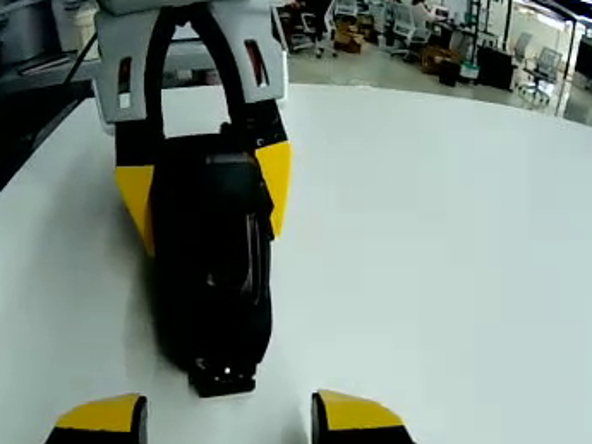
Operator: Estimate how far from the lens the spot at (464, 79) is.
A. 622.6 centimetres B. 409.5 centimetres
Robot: B
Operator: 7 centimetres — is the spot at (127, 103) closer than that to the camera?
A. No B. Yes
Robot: A
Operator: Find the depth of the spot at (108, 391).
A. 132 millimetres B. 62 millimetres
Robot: A
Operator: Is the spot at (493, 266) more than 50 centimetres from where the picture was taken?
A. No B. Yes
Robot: A
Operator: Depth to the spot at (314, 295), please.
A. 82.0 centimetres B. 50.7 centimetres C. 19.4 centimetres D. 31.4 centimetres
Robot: C
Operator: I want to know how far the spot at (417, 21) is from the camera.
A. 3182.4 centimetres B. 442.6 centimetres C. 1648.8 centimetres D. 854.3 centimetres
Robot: B
